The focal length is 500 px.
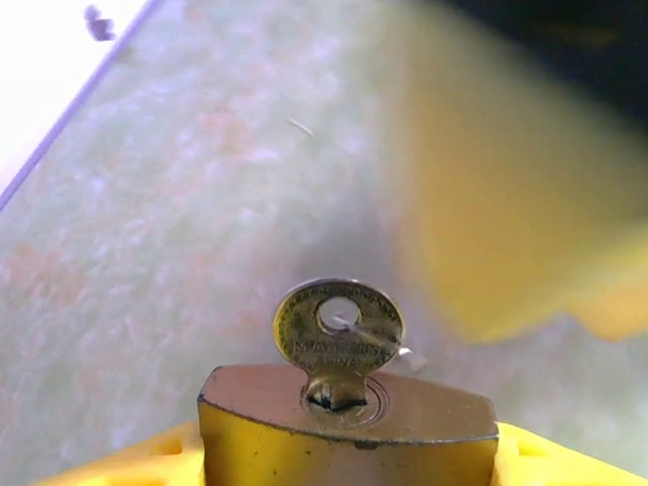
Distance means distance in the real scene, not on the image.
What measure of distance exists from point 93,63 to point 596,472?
667 millimetres

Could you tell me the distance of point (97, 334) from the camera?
1.273ft

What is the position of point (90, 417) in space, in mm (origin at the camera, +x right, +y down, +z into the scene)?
(-165, 123, 351)

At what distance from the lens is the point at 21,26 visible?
540 millimetres

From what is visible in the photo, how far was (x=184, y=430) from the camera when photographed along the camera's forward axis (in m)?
0.081

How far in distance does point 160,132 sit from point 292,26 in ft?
0.524

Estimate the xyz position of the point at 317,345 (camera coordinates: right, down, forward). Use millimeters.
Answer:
(-1, 16, 75)

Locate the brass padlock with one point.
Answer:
(347, 457)

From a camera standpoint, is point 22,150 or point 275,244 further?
point 22,150

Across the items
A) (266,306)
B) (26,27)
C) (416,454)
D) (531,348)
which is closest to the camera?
(416,454)

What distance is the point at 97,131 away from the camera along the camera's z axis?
1.736 feet

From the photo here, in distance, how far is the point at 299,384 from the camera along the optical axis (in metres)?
0.079

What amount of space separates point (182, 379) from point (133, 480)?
283 mm

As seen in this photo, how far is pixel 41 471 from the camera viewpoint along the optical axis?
13.59 inches

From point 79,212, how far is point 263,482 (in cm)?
46.1

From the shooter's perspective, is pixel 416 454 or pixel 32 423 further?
pixel 32 423

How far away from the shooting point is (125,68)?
1.867 feet

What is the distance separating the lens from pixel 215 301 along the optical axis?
0.357 m
